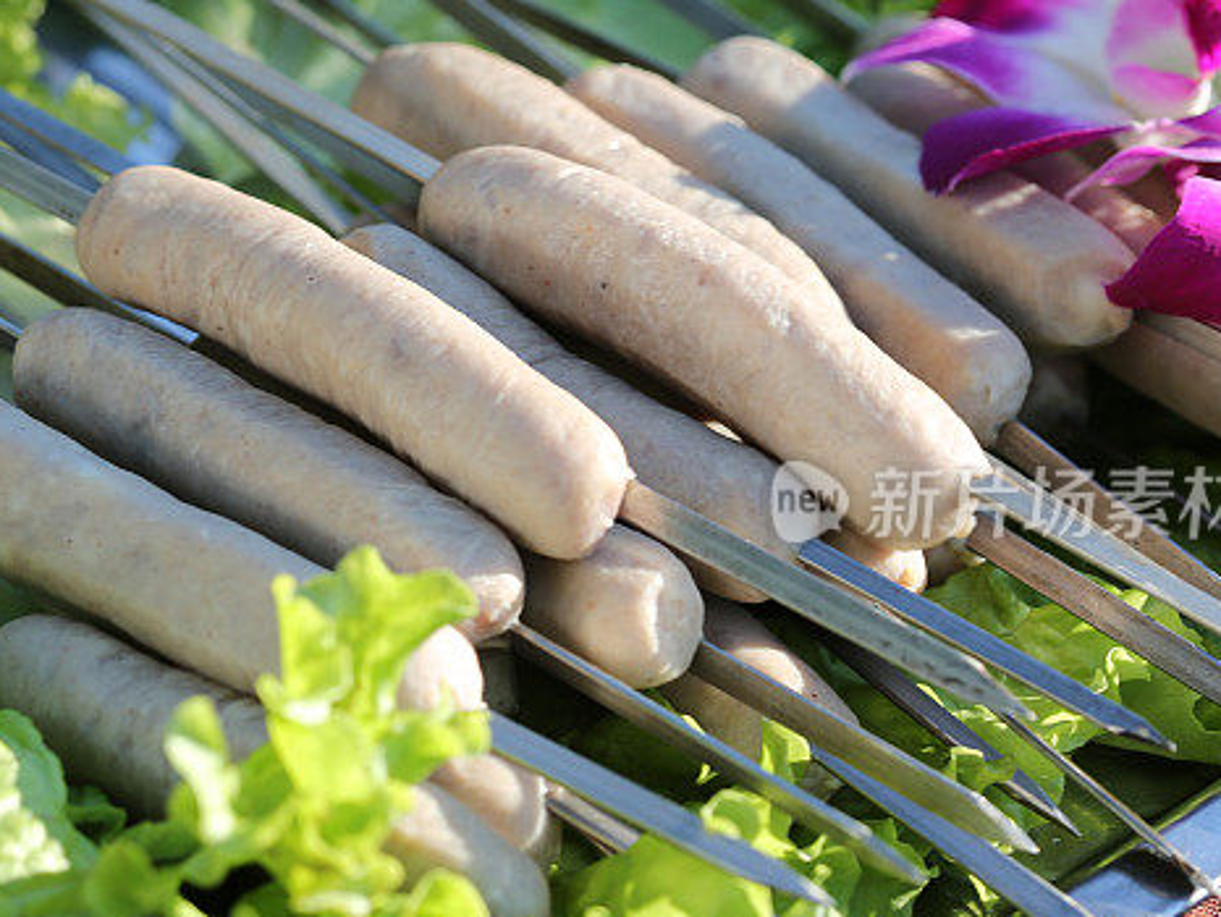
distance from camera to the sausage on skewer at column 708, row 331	58.3 centimeters
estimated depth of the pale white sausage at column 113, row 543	54.5 centimeters
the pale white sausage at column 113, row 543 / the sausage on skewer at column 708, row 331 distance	12.7 centimeters
